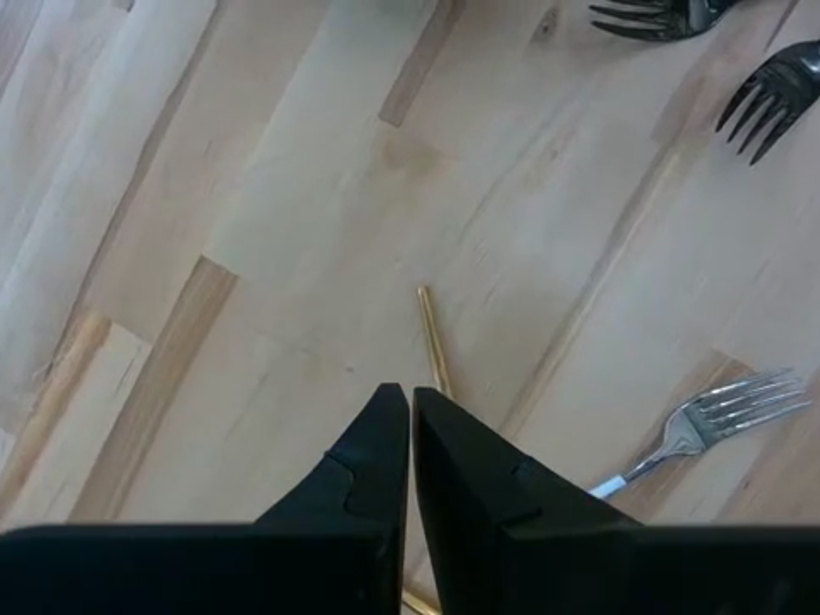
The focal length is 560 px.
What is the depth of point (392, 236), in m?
0.26
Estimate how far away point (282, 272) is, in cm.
26.3
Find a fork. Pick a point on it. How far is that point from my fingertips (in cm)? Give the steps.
Where the fingertips would meet: at (409, 410), depth ≈ 11.0 cm
Fork: at (750, 402), depth ≈ 23.6 cm
Forward = object depth − fingertip depth = 23.6 − 11.0 = 12.6 cm
Right of the fingertips ≈ 15.9 cm
Down from the fingertips ≈ 1.9 cm
Distance = √(forward² + right² + down²) = √(12.6² + 15.9² + 1.9²) = 20.4 cm
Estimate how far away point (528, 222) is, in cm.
24.5
